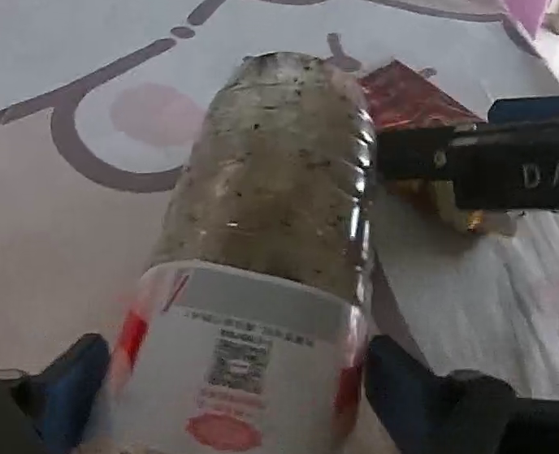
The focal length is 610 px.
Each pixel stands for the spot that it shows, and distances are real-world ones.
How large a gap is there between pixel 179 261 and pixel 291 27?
237mm

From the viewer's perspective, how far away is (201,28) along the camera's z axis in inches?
12.87

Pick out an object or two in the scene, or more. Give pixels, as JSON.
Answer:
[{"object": "clear plastic bottle", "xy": [280, 199]}]

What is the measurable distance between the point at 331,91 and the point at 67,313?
112mm

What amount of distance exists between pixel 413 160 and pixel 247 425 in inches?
4.18

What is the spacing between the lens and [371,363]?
0.404 feet

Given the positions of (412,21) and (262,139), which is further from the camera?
(412,21)

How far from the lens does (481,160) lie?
16.7 centimetres

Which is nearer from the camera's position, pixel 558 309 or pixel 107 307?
pixel 107 307

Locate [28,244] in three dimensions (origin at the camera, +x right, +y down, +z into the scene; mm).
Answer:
(-91, 7, 207)

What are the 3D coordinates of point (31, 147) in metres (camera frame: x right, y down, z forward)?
(-0.106, -0.034, 0.242)

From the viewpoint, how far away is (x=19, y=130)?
0.816 feet

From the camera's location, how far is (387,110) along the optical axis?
0.26m

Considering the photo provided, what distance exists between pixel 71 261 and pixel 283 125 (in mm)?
90

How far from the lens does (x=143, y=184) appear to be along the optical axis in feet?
0.78

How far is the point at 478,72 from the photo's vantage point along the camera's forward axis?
33.8cm

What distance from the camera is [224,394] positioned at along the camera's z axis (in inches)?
4.67

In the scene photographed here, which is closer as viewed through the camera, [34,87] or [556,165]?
[556,165]
